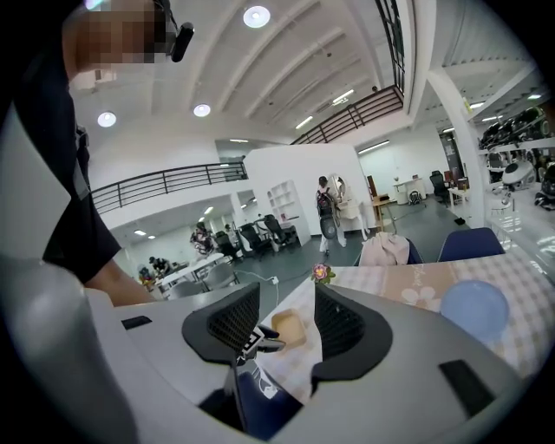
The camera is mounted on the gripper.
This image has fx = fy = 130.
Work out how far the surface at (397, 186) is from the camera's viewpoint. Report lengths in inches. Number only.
134.9

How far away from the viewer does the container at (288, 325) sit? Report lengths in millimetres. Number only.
442

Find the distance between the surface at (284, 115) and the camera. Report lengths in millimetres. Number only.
5610

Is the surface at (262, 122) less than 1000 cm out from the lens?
yes

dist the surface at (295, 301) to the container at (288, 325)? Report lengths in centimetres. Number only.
14.7

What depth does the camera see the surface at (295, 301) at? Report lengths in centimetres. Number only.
58.2

